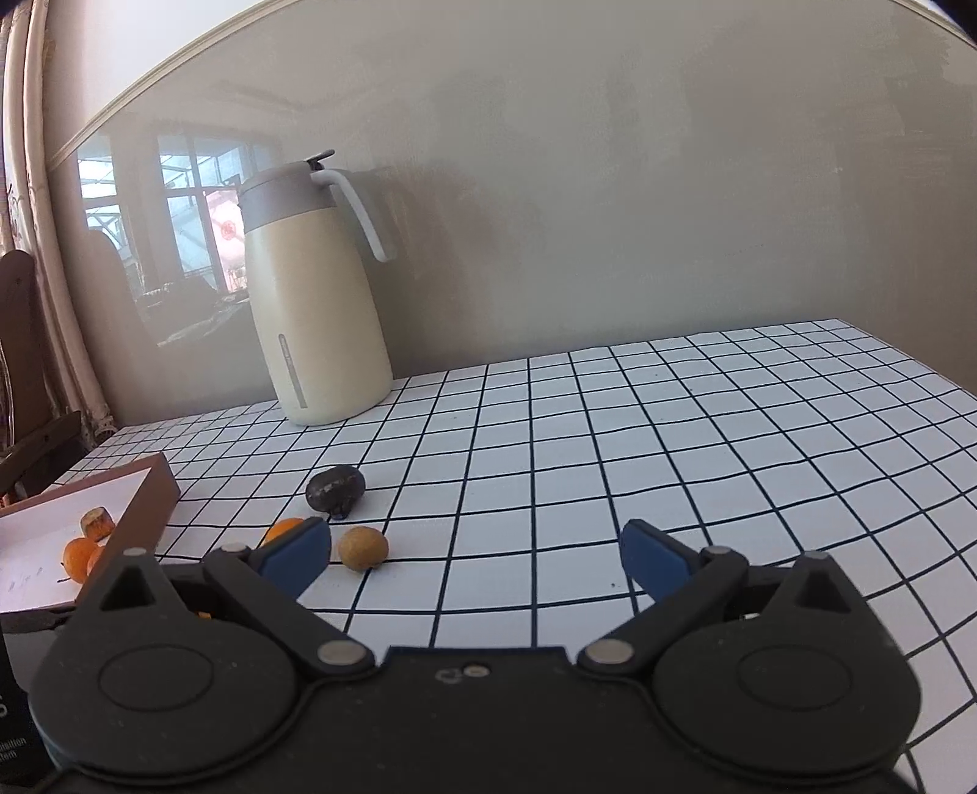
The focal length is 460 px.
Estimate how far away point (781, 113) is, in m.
0.369
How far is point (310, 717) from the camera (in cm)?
4.3
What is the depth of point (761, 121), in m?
0.380
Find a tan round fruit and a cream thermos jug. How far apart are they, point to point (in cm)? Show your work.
Tan round fruit: at (364, 547), depth ≈ 23.2 cm
Cream thermos jug: at (317, 324), depth ≈ 40.9 cm
Difference across the image ≈ 18.2 cm
Depth difference = 40.9 - 23.2 = 17.7 cm
Straight-line distance = sqrt(difference across the image^2 + depth difference^2) = sqrt(18.2^2 + 17.7^2) = 25.4 cm
